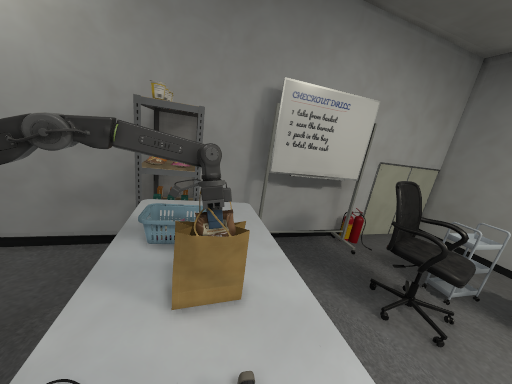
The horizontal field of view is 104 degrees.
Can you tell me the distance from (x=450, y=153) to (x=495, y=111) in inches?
26.26

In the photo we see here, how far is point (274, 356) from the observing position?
46.5 centimetres

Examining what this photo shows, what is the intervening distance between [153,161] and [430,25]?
3.294 meters

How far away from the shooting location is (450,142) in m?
3.093

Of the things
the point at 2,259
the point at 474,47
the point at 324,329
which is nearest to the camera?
the point at 324,329

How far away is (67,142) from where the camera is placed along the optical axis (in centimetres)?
41.7

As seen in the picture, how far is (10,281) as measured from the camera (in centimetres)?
141.9

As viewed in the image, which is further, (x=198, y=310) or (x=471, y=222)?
(x=471, y=222)

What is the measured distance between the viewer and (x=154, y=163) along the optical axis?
53.09 inches

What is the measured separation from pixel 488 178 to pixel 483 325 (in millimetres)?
2056

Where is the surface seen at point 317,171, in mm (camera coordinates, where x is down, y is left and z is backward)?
(-228, -684, -2225)

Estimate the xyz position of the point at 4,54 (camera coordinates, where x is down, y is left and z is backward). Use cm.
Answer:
(-96.6, 176.6, -140.5)

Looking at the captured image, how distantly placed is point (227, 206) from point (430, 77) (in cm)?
318.4

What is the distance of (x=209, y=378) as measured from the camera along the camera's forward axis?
0.406m

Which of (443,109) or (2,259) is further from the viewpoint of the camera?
(443,109)

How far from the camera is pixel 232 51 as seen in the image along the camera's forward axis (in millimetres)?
1826

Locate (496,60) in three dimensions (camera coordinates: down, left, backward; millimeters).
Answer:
(-1754, -3208, -2669)

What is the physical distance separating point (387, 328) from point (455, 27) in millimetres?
3218

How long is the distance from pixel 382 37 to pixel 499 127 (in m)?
2.009

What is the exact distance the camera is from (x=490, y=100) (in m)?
2.703

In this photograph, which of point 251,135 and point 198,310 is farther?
point 251,135

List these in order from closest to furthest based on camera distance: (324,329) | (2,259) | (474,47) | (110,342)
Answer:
(110,342), (324,329), (2,259), (474,47)

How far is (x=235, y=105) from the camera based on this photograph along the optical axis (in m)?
1.974
